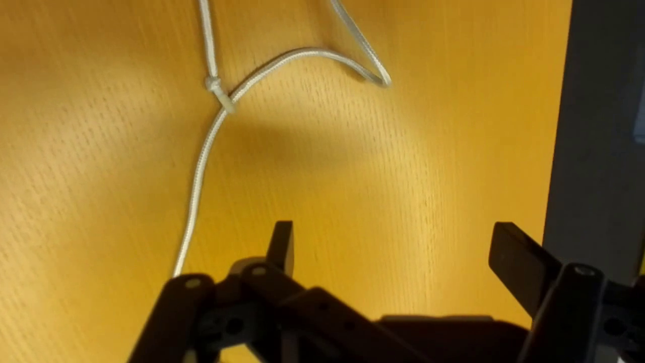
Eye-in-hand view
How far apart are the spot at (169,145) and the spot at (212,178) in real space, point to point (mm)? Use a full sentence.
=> Measured in 3D, the distance from the spot at (169,145) to the spot at (212,178) is 40 mm.
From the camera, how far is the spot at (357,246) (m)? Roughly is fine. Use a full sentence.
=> The z-distance from the camera to the spot at (357,246) is 0.35 m.
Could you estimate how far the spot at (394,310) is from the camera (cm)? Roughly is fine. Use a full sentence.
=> The spot at (394,310) sits 39 cm from the camera.
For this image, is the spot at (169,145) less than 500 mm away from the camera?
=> Yes.
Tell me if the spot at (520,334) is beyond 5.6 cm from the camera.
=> Yes.
